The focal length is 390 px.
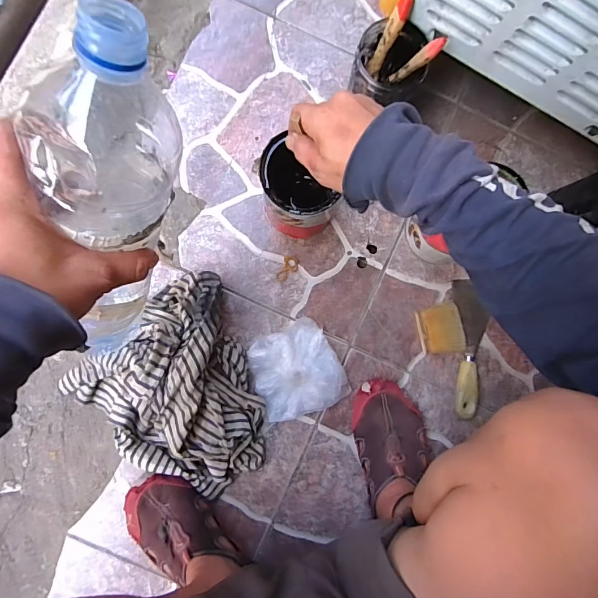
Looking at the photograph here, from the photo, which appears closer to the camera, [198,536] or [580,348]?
[580,348]

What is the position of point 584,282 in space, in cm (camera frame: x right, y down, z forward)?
(18.0, -1.0, 24.4)

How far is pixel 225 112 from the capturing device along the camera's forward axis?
0.569m

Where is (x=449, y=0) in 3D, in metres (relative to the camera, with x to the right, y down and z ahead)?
(0.159, -0.316, 0.410)

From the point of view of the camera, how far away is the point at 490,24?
0.412 meters

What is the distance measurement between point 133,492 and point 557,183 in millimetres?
749

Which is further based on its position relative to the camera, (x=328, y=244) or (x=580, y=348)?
(x=328, y=244)

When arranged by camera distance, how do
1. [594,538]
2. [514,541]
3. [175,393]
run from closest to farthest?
1. [594,538]
2. [514,541]
3. [175,393]

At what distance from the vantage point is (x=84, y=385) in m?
0.535

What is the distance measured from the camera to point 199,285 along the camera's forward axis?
519 mm

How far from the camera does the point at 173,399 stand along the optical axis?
465 mm

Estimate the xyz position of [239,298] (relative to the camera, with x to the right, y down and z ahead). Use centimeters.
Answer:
(-8.5, -0.1, 55.1)

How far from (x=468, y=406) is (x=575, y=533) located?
395 mm

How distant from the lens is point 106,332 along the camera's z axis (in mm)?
508

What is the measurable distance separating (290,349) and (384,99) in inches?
13.22

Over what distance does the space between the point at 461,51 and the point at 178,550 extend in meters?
0.706

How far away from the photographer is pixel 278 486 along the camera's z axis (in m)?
0.552

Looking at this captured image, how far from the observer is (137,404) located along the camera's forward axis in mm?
492

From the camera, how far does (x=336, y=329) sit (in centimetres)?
55.9

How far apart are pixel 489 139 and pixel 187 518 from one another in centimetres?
67.4

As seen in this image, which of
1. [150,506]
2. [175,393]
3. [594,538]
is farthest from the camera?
[150,506]

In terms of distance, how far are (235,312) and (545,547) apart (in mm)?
432

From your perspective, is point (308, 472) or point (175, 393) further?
point (308, 472)
